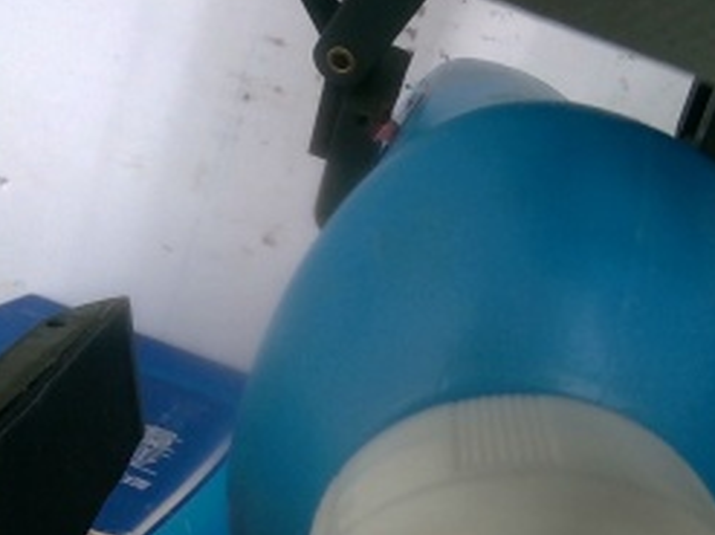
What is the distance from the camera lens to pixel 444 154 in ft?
0.213

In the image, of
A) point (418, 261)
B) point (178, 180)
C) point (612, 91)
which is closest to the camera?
point (418, 261)

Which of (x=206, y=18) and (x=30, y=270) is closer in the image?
(x=206, y=18)

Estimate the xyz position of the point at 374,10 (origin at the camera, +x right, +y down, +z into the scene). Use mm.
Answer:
(3, -43, 106)

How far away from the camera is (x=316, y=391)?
0.196 feet

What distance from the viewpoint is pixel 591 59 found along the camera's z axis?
1.030 ft

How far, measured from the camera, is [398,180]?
6.6cm

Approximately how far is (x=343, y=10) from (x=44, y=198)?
0.982 feet

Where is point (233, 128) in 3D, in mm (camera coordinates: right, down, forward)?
(-66, -74, 335)

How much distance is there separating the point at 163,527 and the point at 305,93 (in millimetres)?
216

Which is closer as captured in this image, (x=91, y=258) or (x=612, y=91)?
(x=612, y=91)

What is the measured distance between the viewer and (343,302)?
0.062 meters

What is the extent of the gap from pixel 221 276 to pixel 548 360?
12.36 inches

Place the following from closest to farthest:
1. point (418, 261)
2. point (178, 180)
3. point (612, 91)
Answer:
1. point (418, 261)
2. point (612, 91)
3. point (178, 180)

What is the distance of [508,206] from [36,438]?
5.8cm

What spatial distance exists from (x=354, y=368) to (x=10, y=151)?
356 mm

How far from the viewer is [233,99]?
0.332 m

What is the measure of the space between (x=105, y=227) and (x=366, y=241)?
0.322 meters

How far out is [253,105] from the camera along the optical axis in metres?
0.332

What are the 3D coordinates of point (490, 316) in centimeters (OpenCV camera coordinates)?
(1.2, 0.4, 5.5)

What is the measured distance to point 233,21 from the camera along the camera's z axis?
0.324 meters

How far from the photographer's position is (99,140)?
0.343 m

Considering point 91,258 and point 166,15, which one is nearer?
point 166,15
